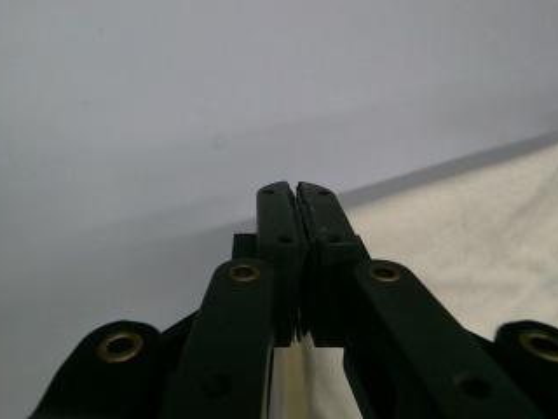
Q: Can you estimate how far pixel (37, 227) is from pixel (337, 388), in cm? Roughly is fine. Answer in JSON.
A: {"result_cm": 13}
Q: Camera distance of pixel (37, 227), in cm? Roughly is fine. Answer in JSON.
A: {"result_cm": 14}
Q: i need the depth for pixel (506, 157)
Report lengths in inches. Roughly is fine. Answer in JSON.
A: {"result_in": 10}
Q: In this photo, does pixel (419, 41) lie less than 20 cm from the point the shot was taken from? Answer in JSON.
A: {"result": false}
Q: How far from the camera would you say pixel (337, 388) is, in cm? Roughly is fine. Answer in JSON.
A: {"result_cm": 14}
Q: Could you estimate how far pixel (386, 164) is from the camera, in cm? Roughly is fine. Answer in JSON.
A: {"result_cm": 21}
